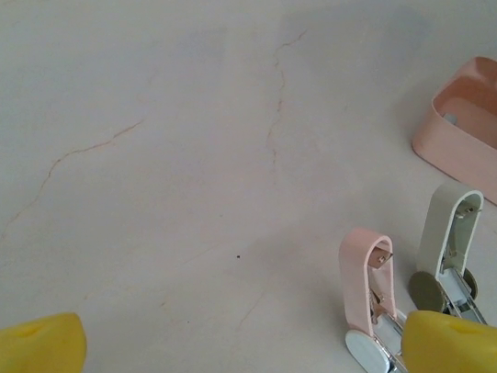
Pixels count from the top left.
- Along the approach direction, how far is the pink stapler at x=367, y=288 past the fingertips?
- 6.4 centimeters
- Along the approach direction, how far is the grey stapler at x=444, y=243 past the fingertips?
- 9.8 centimeters
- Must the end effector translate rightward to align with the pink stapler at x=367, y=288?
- yes
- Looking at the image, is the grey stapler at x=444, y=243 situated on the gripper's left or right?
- right
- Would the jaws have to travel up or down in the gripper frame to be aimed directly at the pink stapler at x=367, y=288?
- down
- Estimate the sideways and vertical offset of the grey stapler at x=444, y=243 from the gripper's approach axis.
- right: 11.1 centimeters, down: 3.7 centimeters
